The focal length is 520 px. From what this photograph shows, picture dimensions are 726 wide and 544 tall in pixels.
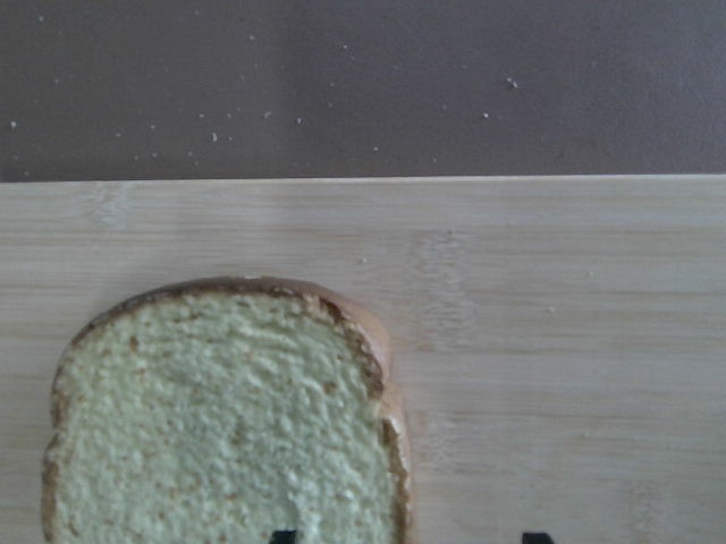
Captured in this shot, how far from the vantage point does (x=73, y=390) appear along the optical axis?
0.155 meters

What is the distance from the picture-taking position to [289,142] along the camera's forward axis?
18.5 cm

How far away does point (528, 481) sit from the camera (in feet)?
0.538

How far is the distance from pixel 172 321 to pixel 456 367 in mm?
87

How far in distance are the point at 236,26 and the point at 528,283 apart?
0.134 metres

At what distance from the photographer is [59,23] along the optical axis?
0.632 feet

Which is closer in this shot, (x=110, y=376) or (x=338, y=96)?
(x=110, y=376)

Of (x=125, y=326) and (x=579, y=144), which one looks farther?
(x=579, y=144)

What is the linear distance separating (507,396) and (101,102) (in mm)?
175

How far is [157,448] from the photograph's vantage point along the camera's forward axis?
6.04 inches

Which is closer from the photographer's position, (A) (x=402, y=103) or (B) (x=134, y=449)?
(B) (x=134, y=449)

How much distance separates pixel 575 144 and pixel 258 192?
10.7cm

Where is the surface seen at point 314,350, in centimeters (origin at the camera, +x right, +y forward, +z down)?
(-1.4, 14.8, 2.3)

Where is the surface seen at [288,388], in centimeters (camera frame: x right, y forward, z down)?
(-2.2, 14.9, 3.4)

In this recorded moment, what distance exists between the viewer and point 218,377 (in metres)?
0.151

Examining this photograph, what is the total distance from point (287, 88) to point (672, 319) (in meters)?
0.146

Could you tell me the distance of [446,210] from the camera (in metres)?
0.164

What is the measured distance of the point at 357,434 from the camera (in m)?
0.149

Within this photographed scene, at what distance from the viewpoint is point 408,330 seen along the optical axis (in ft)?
0.544

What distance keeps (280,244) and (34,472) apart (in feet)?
0.380

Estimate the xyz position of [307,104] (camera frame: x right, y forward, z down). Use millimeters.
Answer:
(-20, 184, -58)
